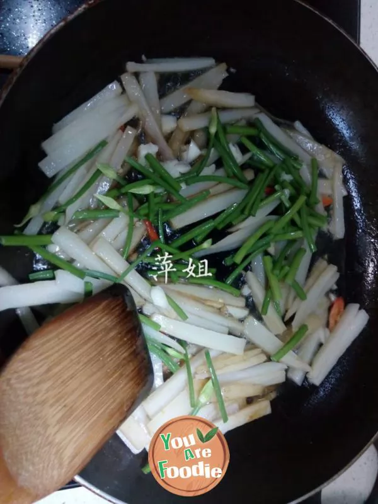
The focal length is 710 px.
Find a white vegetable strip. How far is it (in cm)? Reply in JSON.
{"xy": [200, 336], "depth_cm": 45.0}
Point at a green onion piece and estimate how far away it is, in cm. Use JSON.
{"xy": [216, 386], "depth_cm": 44.9}
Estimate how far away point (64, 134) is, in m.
0.431
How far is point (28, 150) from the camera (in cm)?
42.2
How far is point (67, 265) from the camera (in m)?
0.426
